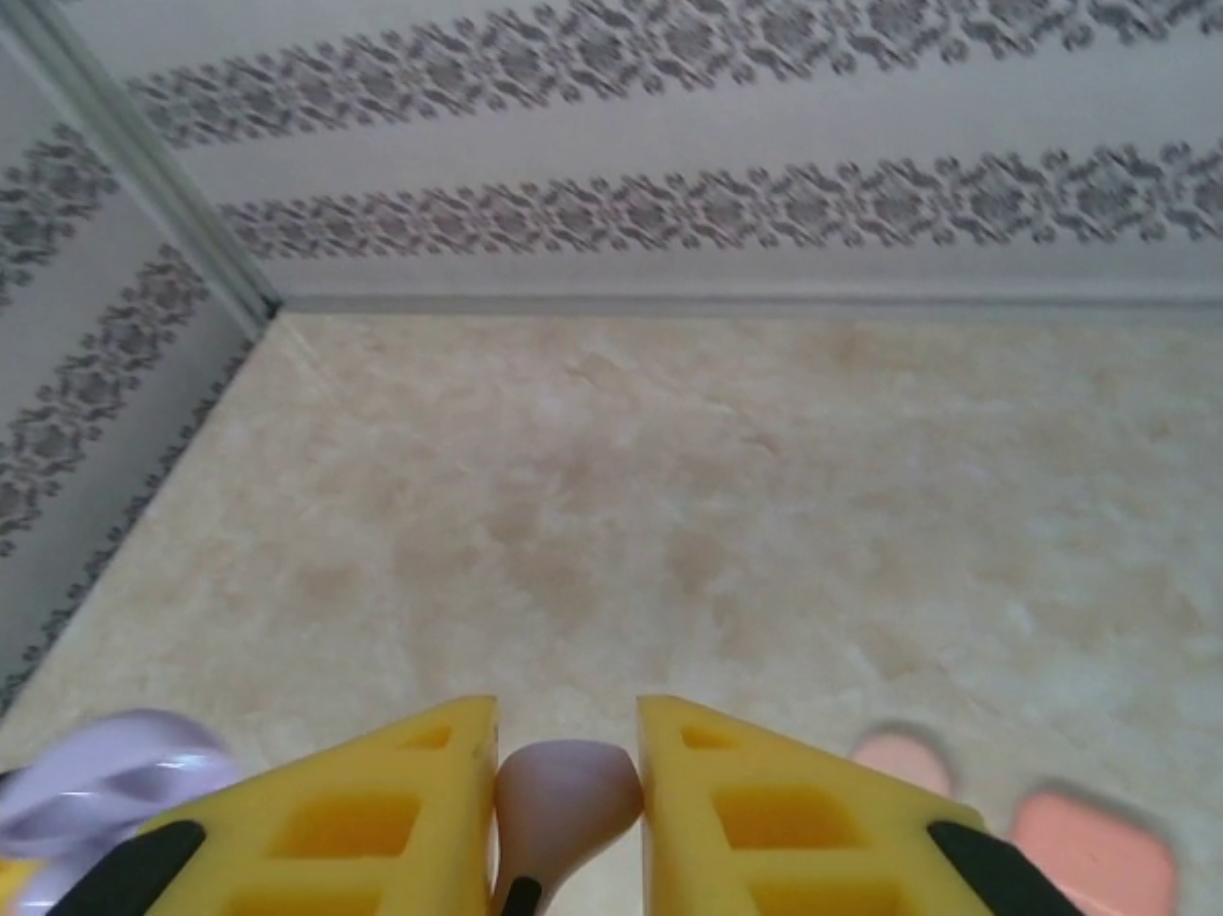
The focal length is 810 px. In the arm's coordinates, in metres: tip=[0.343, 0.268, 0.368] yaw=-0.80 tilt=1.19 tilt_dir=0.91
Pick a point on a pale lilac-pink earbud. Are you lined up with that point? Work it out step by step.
Pale lilac-pink earbud: pixel (565, 793)
Spot straight below the gripper: (570, 736)
Offset right in the picture ≈ 0.000 m
Offset up in the picture ≈ -0.007 m
Picture right, in the arm's axes = (cos(yaw), sin(yaw)) = (cos(-0.80), sin(-0.80)) = (0.697, -0.717)
Picture up, in the arm's axes = (-sin(yaw), cos(yaw)) = (0.717, 0.697)
Move = offset right × picture right + offset up × picture up = 0.000 × (0.697, -0.717) + (-0.007) × (0.717, 0.697) = (-0.005, -0.005) m
Goal = tip + move = (0.343, 0.268) + (-0.005, -0.005) = (0.338, 0.263) m
Length of the move = √((-0.005)² + (-0.005)²) = 0.007 m
Lined up (within 0.02 m)? 0.007 < 0.02, so yes
